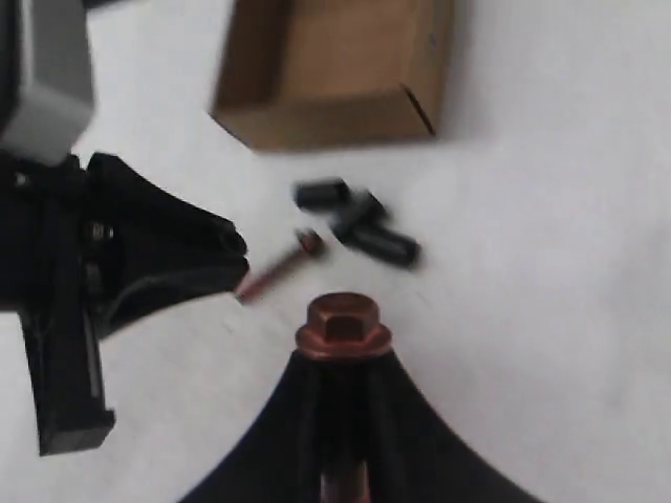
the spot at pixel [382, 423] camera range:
88 millimeters
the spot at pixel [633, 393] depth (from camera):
254 millimeters
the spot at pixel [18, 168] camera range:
190 millimeters
